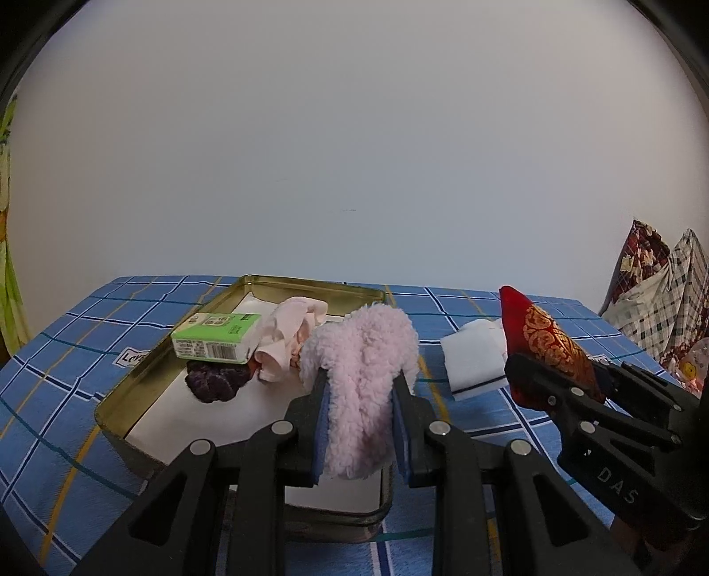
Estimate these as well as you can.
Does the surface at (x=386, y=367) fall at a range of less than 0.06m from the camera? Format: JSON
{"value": false}
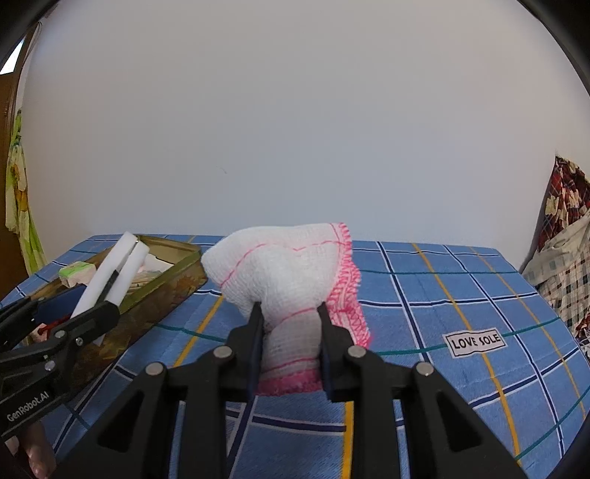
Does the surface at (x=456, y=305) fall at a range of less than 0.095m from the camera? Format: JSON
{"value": false}
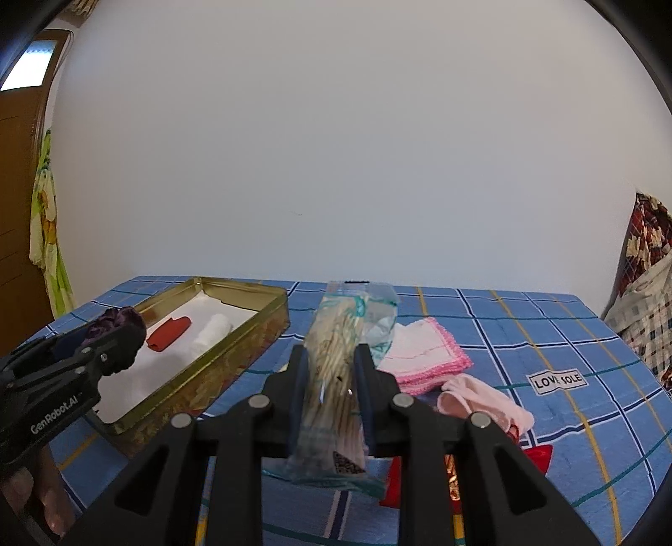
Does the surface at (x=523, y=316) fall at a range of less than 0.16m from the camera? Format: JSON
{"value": false}
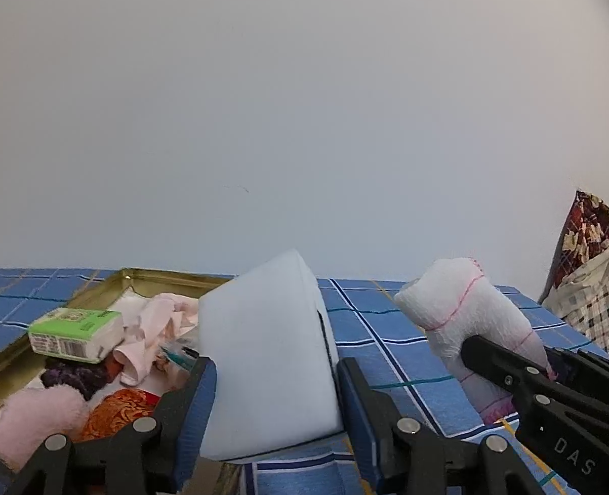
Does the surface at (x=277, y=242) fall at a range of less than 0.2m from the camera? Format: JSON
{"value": false}
